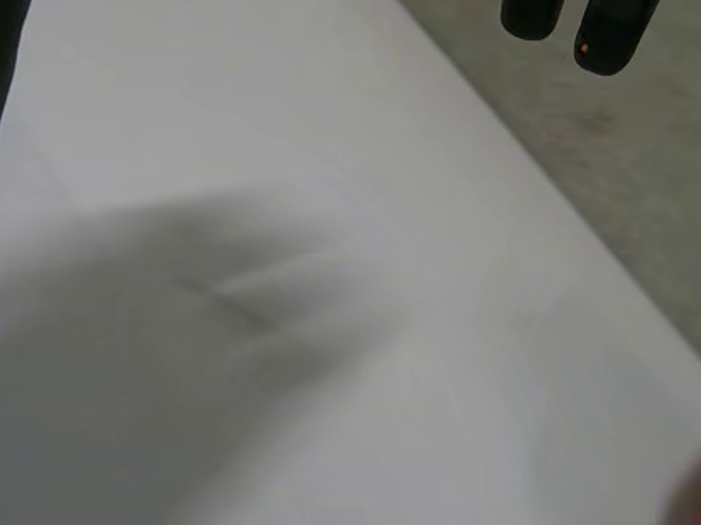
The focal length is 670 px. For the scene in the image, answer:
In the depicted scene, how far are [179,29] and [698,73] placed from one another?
1.574 feet

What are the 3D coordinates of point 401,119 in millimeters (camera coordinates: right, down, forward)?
(36, -102, 470)

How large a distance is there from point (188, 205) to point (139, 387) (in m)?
0.085

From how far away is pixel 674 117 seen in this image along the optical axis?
60.9cm

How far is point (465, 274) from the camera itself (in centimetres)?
38.2

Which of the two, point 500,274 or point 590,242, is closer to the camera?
point 500,274

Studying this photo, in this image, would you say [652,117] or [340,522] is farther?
[652,117]

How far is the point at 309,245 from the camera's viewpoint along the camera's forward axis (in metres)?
0.292

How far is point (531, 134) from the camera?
2.215 feet

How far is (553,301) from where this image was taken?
453 millimetres

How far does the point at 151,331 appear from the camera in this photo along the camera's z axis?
20.4 cm

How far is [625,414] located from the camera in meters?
0.416

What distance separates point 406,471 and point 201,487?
8.8 cm

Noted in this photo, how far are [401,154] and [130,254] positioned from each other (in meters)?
0.244

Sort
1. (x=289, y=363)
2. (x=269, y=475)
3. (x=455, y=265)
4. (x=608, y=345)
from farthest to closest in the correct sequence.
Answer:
(x=608, y=345) > (x=455, y=265) > (x=289, y=363) > (x=269, y=475)

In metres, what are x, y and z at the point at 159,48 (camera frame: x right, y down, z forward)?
(-0.090, -0.101, 0.305)

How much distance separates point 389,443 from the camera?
24.9 centimetres

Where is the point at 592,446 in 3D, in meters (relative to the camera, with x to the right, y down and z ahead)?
(0.126, 0.096, 0.359)

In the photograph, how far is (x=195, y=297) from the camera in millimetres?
226

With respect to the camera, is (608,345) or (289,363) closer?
(289,363)

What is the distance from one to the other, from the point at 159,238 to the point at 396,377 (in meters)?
0.111

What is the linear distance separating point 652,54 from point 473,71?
0.171m

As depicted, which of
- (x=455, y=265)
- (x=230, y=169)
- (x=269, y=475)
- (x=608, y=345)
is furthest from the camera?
(x=608, y=345)
